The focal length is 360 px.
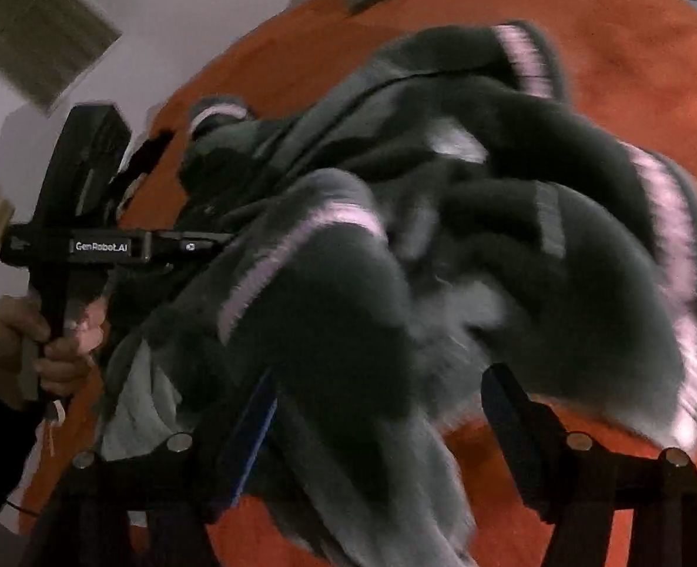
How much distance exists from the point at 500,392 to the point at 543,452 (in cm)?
2.9

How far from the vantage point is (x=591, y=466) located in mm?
59

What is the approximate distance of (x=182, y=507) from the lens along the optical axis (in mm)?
59

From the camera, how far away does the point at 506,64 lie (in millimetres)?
226

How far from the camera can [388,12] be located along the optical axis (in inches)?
18.76

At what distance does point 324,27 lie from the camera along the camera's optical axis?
592mm

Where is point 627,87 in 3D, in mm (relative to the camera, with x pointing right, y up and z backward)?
(221, 157, -192)

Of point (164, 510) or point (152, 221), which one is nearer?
point (164, 510)

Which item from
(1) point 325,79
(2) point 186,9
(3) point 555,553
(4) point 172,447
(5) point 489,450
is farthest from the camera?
(2) point 186,9

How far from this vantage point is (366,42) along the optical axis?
1.506 ft

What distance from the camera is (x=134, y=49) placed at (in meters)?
1.065

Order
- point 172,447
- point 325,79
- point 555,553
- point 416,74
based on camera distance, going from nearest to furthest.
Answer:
1. point 555,553
2. point 172,447
3. point 416,74
4. point 325,79

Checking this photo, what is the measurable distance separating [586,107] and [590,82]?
0.035 metres

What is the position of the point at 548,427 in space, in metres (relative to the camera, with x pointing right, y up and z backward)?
(0.051, -0.038, -0.078)

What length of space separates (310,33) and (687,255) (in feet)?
2.474

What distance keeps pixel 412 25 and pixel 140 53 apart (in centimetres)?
131.9

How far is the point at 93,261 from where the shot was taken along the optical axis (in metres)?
0.145

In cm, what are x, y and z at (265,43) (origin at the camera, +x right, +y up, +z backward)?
(-23.0, 61.7, -77.2)

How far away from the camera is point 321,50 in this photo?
0.532 m

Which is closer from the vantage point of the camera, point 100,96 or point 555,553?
point 555,553

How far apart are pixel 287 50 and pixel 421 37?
49.3 centimetres

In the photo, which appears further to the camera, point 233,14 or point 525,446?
point 233,14

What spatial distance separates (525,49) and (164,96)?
1.525 meters
